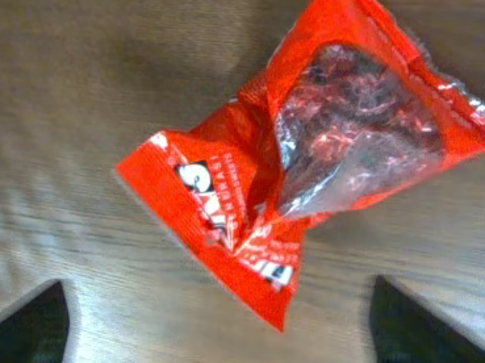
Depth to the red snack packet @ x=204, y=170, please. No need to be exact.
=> Around 19 cm.
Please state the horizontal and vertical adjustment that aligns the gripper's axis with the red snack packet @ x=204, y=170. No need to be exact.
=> Left: 1 cm; down: 2 cm.
